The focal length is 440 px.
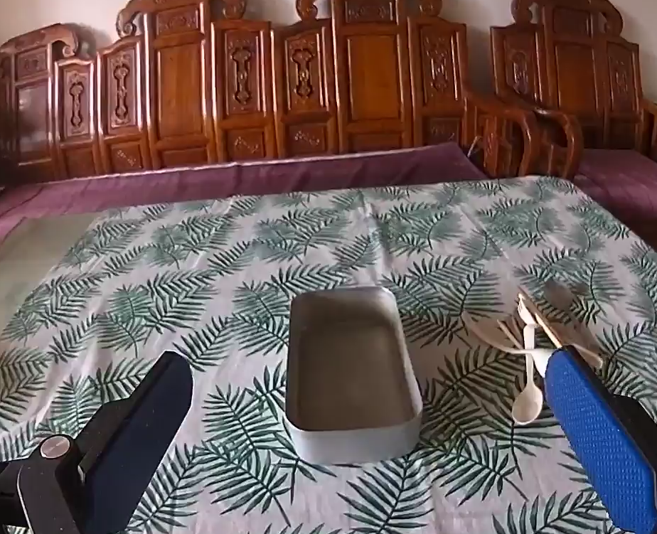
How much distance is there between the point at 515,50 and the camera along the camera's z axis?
138.3cm

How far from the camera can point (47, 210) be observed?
1269 mm

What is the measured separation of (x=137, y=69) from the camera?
1.419 m

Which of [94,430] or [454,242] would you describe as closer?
[94,430]

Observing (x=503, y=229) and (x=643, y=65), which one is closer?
(x=503, y=229)

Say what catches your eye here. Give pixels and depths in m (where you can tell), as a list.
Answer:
- empty grey rectangular tin (352, 372): 0.480 m
- bare glass strip (7, 259)

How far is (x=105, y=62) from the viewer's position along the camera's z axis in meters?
1.409

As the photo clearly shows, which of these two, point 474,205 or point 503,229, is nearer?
point 503,229

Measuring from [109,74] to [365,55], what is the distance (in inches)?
38.99

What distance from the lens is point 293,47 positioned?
1404 millimetres

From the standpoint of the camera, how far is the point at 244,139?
4.938 feet

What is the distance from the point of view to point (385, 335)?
1.721ft

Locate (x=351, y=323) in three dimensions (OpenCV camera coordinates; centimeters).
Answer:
(2.8, 7.1, 54.6)

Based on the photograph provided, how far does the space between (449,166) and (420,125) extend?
0.851 ft

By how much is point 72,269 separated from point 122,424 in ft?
2.458

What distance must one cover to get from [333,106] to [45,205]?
1.095 metres

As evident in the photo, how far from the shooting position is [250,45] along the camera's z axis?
1.400 meters

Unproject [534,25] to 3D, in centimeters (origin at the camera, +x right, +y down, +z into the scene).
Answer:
(76.9, -90.8, 134.1)
